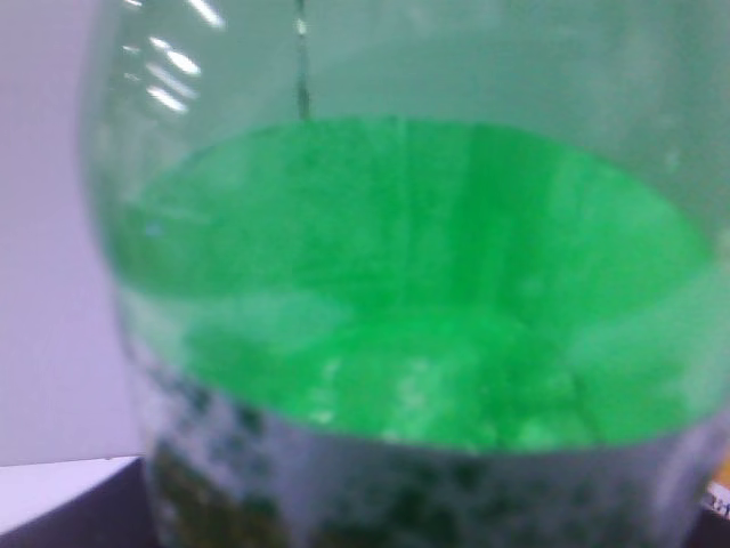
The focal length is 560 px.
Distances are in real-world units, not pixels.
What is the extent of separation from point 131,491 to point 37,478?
25.0cm

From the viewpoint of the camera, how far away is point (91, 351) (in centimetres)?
30.6

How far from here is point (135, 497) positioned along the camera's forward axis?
0.07 meters

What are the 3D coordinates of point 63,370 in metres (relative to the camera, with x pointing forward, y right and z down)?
(0.306, -0.165, 0.061)

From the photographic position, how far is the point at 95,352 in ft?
1.01

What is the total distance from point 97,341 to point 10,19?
161 millimetres

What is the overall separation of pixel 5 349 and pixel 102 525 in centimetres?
28.3

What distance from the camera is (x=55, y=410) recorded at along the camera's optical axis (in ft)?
1.02

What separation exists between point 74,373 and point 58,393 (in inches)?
0.57

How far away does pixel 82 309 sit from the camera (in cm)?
29.9

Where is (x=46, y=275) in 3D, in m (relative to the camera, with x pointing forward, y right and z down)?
(0.290, -0.165, 0.009)

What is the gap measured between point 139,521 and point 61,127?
0.25 meters

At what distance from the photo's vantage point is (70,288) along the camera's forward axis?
0.29 m

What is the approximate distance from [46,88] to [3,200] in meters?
0.06

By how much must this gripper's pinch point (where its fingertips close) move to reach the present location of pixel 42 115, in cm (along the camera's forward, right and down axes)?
(14.3, -15.4, -9.9)

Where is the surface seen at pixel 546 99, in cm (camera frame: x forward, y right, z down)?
(30.9, 9.8, -8.7)

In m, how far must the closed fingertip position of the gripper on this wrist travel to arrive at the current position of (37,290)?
0.24

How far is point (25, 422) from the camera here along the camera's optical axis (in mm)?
310

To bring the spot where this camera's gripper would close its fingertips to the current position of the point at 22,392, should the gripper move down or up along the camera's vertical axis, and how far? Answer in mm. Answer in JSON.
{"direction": "down", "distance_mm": 40}

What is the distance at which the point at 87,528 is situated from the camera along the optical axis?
0.06 m

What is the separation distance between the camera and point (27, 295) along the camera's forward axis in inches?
11.46
